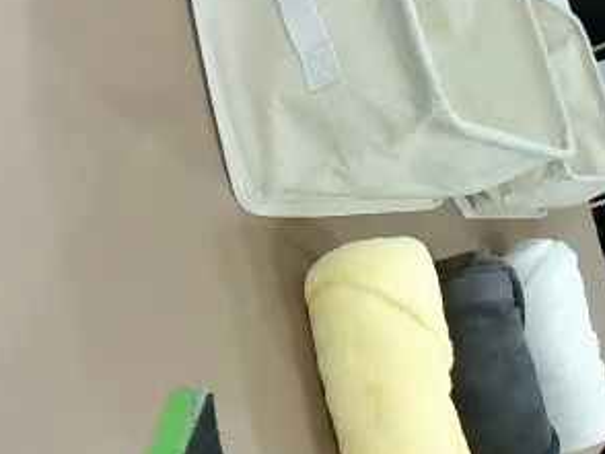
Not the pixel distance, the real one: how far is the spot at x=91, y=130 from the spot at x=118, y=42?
The distance is about 5.9 cm.
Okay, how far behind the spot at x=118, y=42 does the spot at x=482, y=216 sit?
34.2 cm behind.
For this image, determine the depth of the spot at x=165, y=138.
It's about 39.4 cm away.
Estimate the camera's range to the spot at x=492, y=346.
Looks like 52.3 cm.
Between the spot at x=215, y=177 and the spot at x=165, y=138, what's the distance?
Roughly 3.9 cm in a straight line.
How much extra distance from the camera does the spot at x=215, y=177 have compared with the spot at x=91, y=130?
The spot at x=215, y=177 is farther by 6.6 cm.
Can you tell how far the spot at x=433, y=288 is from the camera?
Estimated at 43.3 cm.
